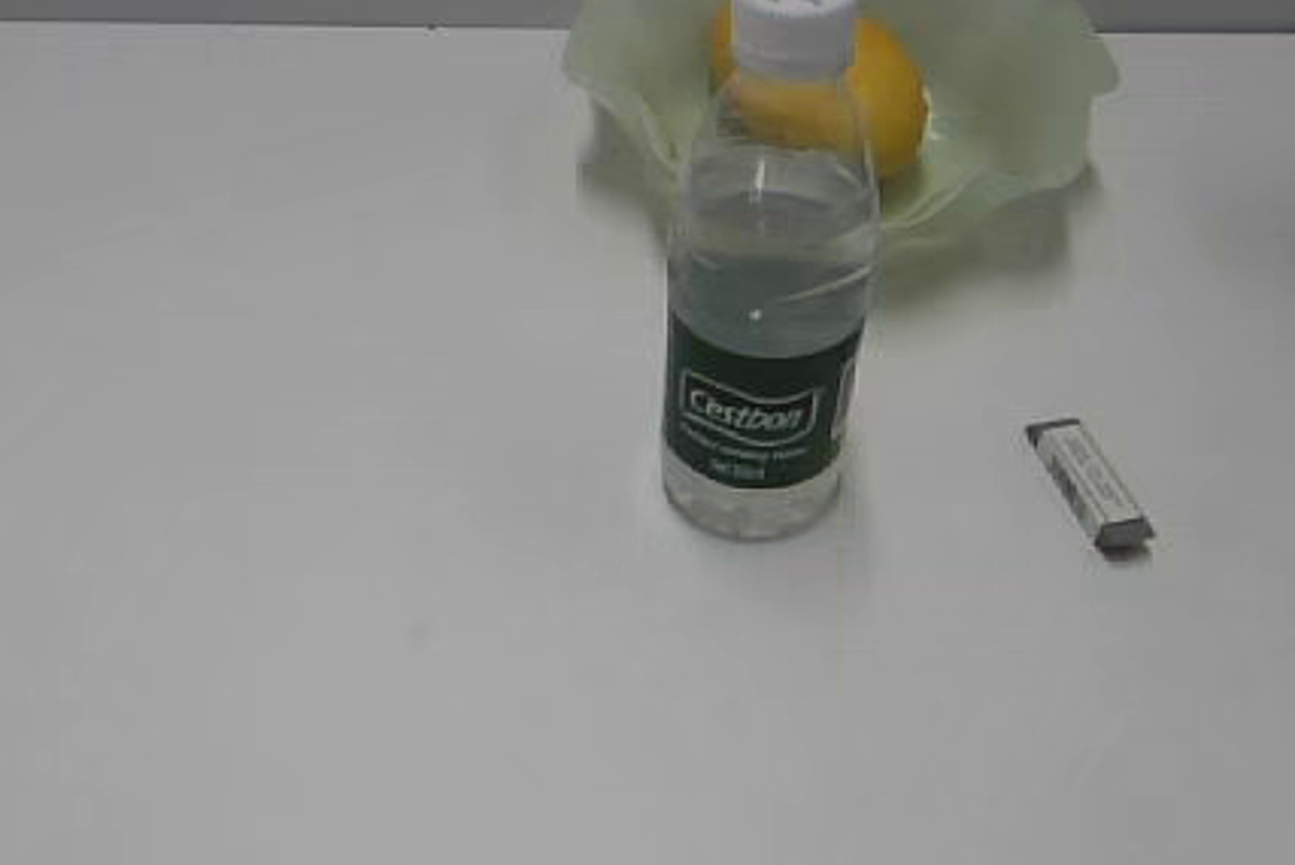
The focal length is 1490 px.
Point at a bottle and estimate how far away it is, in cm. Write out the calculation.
Position in the image: (774, 238)
Edges: (671, 234), (872, 259)
Size in pixels = √((872 − 671)² + (259 − 234)²) = 203 px
Real size ≈ 5.6 cm
Distance = focal length × real size ÷ size in pixels = 1490 × 5.6 ÷ 203 = 41.1 cm
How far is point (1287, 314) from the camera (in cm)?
56.4
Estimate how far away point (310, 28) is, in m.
0.675
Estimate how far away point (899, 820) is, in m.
0.411
